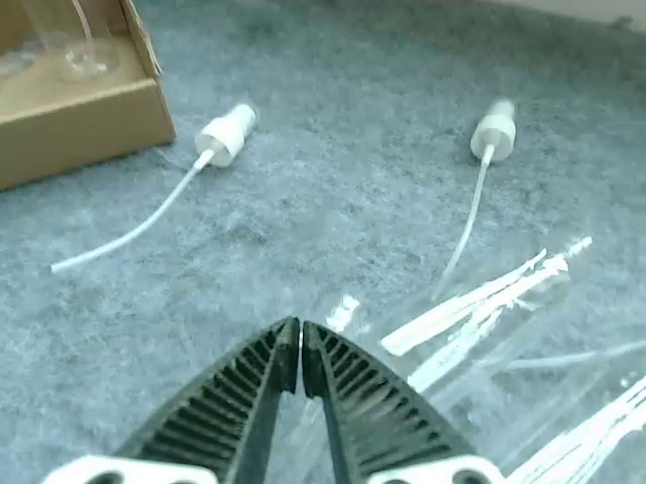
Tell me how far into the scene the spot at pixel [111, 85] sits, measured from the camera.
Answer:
around 30.2 centimetres
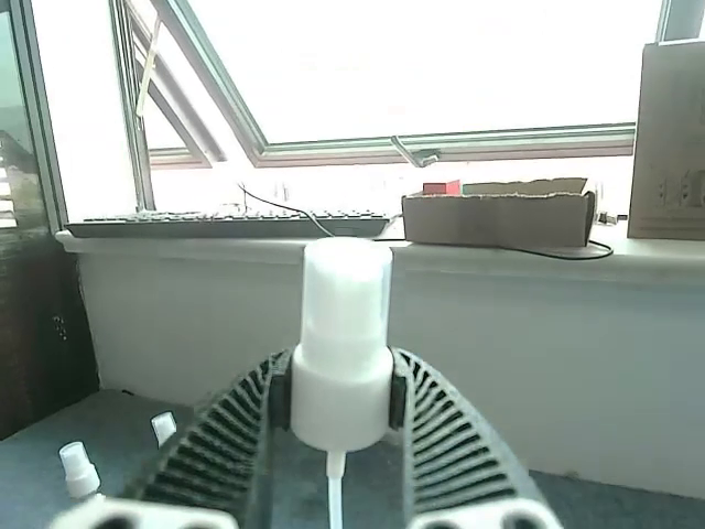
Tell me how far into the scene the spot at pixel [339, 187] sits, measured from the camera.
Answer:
around 103.0 centimetres
